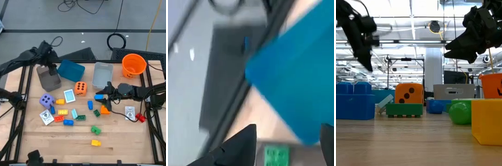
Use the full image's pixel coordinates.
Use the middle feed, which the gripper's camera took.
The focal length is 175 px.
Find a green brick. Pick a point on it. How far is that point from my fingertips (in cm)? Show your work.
Where the fingertips would meet: at (286, 129), depth ~ 11.0 cm
Green brick: at (275, 158), depth ~ 22.9 cm
Forward = object depth - fingertip depth = 22.9 - 11.0 = 11.9 cm
Right of the fingertips ~ -0.3 cm
Down from the fingertips ~ 5.9 cm
Straight-line distance = sqrt(forward**2 + right**2 + down**2) = sqrt(11.9**2 + (-0.3)**2 + 5.9**2) = 13.3 cm
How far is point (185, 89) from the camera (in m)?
1.291
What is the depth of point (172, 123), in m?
1.258
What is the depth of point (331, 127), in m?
0.098
